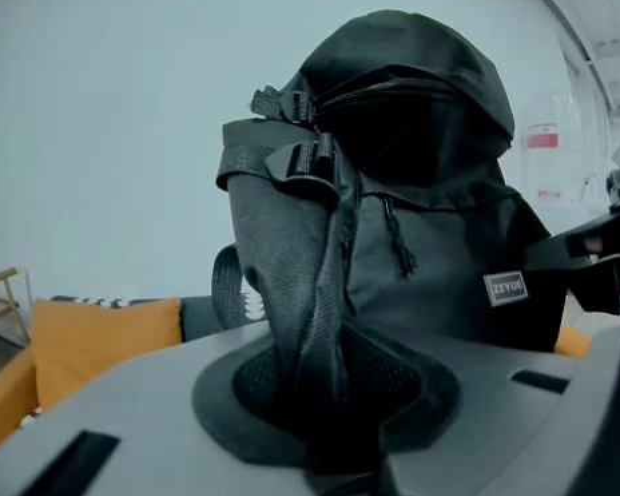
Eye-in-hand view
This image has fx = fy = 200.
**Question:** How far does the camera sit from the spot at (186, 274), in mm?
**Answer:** 491

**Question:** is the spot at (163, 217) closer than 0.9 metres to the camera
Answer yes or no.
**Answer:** yes

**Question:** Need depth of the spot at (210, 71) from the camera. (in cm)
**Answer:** 34.5

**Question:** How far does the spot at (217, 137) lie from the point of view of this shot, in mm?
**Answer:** 405

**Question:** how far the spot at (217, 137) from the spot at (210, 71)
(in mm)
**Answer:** 170

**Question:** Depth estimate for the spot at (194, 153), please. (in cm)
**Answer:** 40.5

